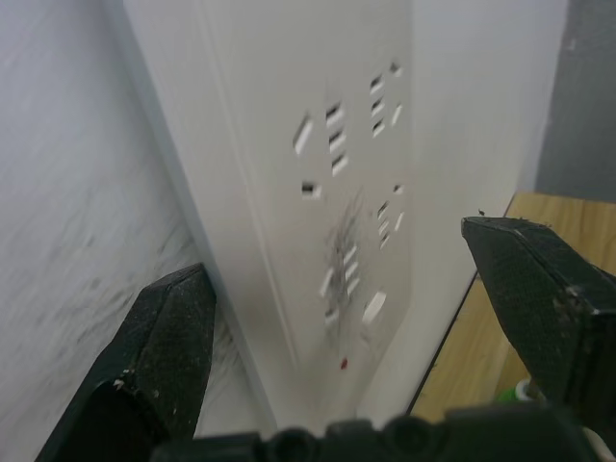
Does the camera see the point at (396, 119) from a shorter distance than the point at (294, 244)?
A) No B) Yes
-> A
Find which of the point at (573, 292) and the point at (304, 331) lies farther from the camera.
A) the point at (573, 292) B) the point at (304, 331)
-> B
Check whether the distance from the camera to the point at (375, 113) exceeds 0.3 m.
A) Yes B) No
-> B
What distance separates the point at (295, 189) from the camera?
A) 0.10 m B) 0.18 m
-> A
